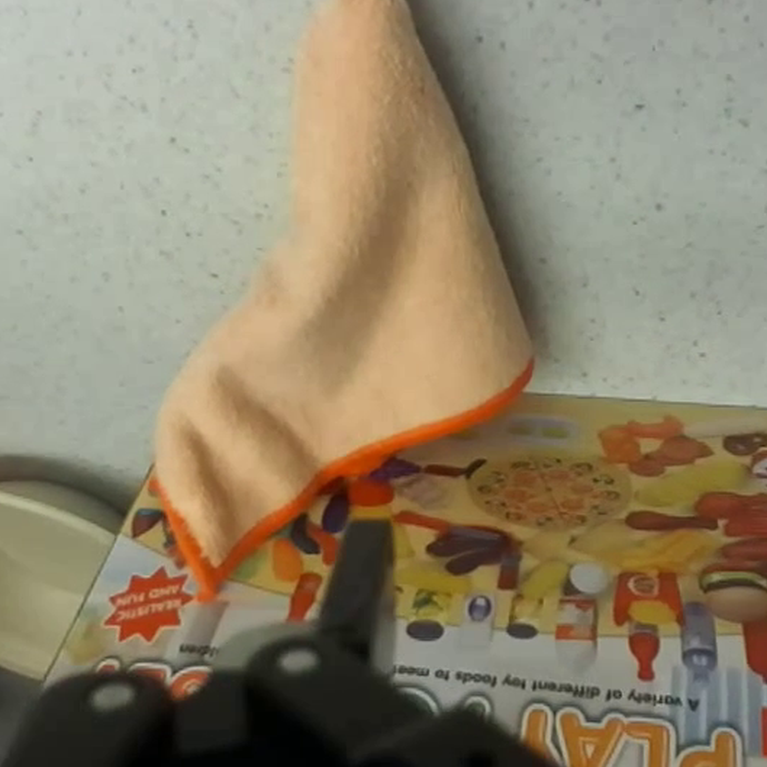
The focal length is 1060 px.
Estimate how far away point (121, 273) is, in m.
0.385
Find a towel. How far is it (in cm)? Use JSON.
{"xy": [369, 351], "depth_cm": 33.1}
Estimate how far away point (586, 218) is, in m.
0.333
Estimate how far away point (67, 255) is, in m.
0.383
